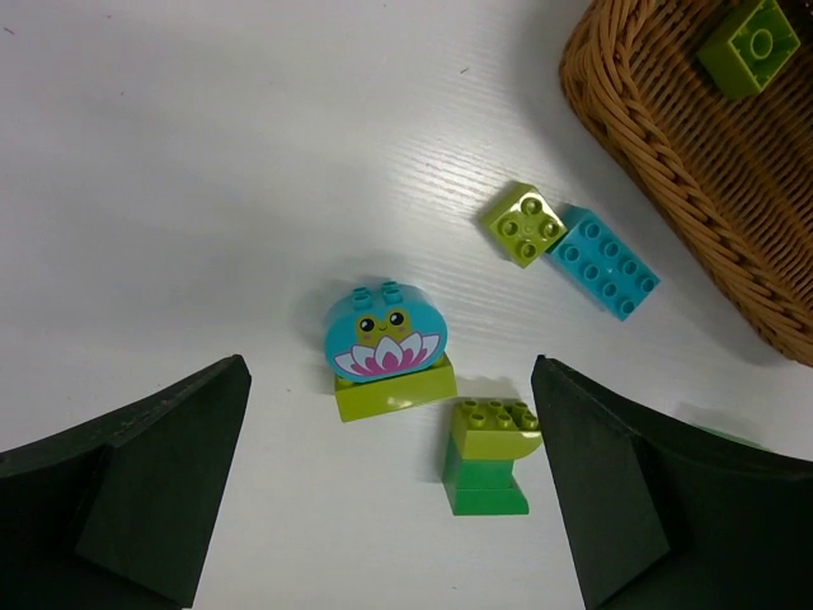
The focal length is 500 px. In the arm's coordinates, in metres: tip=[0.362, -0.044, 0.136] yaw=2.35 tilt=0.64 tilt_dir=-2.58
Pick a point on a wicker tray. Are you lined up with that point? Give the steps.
Wicker tray: at (724, 165)
Spot straight below the gripper: (361, 285)
Offset right in the picture ≈ 0.204 m
Offset up in the picture ≈ 0.061 m
Picture right, in the arm's axes = (cos(yaw), sin(yaw)) = (cos(2.35), sin(2.35)) = (-0.703, 0.711)
Picture up, in the arm's axes = (-sin(yaw), cos(yaw)) = (-0.711, -0.703)
Move = offset right × picture right + offset up × picture up = 0.204 × (-0.703, 0.711) + 0.061 × (-0.711, -0.703) = (-0.187, 0.102) m
New position = tip + move = (0.362, -0.044) + (-0.187, 0.102) = (0.175, 0.058) m
Length of the move = √((-0.187)² + 0.102²) = 0.213 m
Lined up (within 0.02 m)? 0.213 ≥ 0.02, so no
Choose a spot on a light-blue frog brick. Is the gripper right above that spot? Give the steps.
Light-blue frog brick: at (388, 331)
Spot straight below the gripper: (361, 285)
Offset right in the picture ≈ 0.011 m
Offset up in the picture ≈ -0.020 m
Picture right, in the arm's axes = (cos(yaw), sin(yaw)) = (cos(2.35), sin(2.35)) = (-0.703, 0.711)
Picture up, in the arm's axes = (-sin(yaw), cos(yaw)) = (-0.711, -0.703)
Move = offset right × picture right + offset up × picture up = 0.011 × (-0.703, 0.711) + (-0.020) × (-0.711, -0.703) = (0.006, 0.022) m
New position = tip + move = (0.362, -0.044) + (0.006, 0.022) = (0.368, -0.022) m
Length of the move = √(0.006² + 0.022²) = 0.023 m
Lined up (within 0.02 m)? 0.023 ≥ 0.02, so no
